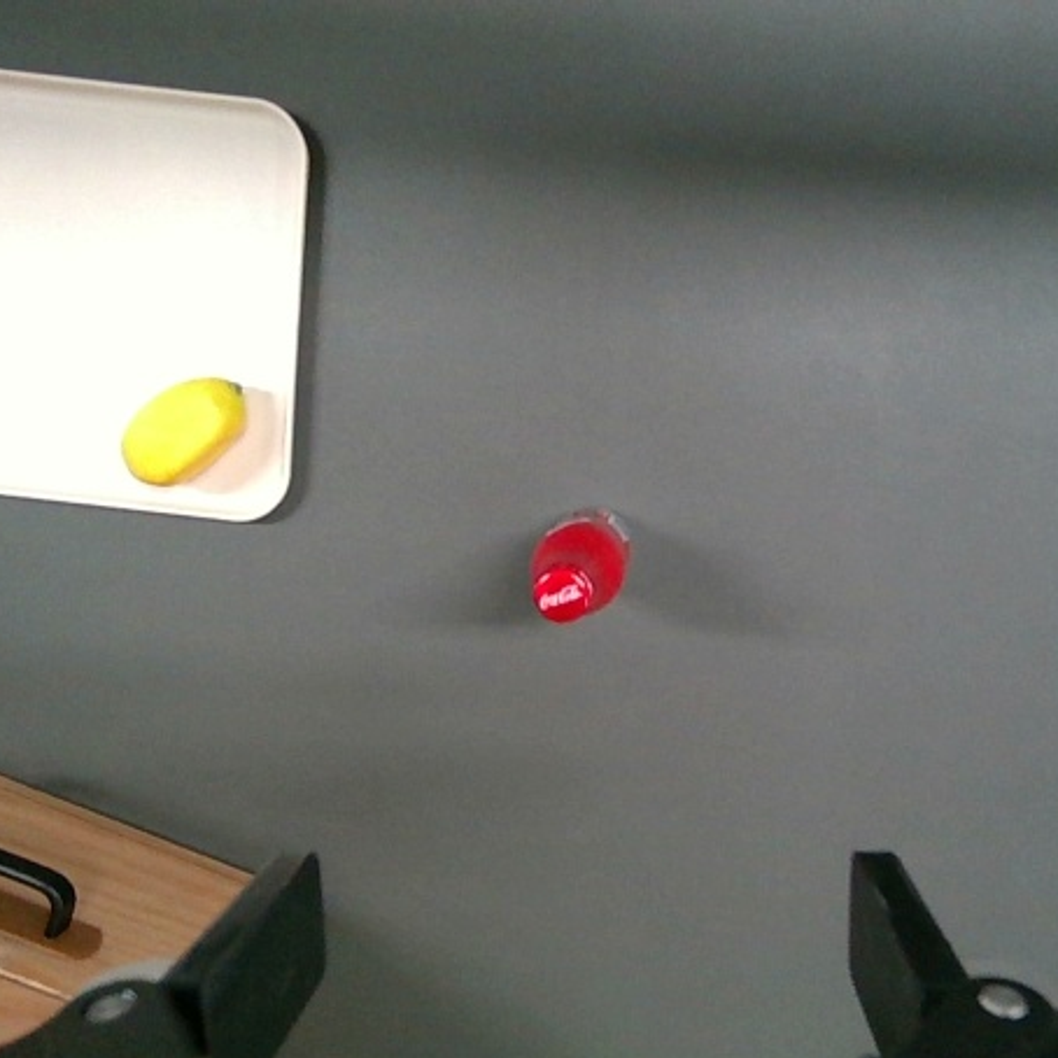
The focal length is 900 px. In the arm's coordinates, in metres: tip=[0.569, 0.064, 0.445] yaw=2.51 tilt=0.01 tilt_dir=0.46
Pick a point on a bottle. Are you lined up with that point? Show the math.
Bottle: at (579, 569)
Going straight down, the gripper lands at: (619, 577)
Error right in the picture ≈ -0.018 m
Error up in the picture ≈ 0.013 m
Picture right, in the arm's axes = (cos(yaw), sin(yaw)) = (cos(2.51), sin(2.51)) = (-0.807, 0.590)
Picture up, in the arm's axes = (-sin(yaw), cos(yaw)) = (-0.590, -0.807)
Move = error right * picture right + error up * picture up = -0.018 * (-0.807, 0.590) + 0.013 * (-0.590, -0.807) = (0.007, -0.021) m
Target = tip + move = (0.569, 0.064) + (0.007, -0.021) = (0.576, 0.043) m
Distance to move = sqrt(0.007^2 + (-0.021)^2) = 0.022 m
Lined up (within 0.02 m)? 0.022 >= 0.02, so no
